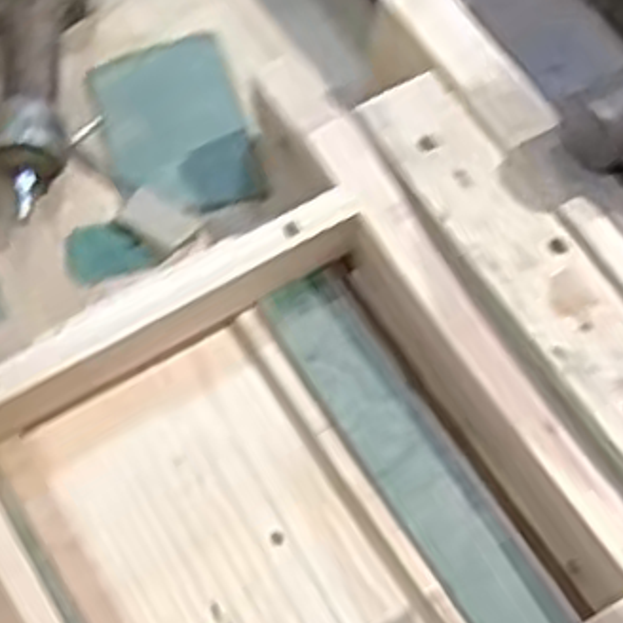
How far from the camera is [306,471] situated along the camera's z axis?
648mm

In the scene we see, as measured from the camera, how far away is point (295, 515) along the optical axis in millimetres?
639

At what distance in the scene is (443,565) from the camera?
62.7cm

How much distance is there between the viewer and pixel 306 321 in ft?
2.246

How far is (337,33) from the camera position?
83.8 centimetres

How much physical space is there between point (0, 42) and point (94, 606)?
387 mm

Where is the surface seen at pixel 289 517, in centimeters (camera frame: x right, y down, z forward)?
(-1.2, 11.4, 63.8)

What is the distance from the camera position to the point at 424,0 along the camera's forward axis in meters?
0.736

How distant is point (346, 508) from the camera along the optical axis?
63.9 centimetres

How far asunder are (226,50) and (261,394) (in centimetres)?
26.5

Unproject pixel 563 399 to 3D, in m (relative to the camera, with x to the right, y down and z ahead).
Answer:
(0.130, 0.047, 0.626)

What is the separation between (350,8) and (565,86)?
0.575 feet

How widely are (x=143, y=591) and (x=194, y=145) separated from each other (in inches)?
12.01

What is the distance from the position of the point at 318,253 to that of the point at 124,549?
205 millimetres

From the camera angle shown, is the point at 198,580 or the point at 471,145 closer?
the point at 198,580

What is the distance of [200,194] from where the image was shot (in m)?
0.754

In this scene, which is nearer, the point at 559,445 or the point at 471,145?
the point at 559,445

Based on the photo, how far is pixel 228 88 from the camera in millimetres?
792

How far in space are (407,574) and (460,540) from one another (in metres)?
0.034

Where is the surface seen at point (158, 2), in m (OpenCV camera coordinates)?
(-0.108, -0.213, 0.828)
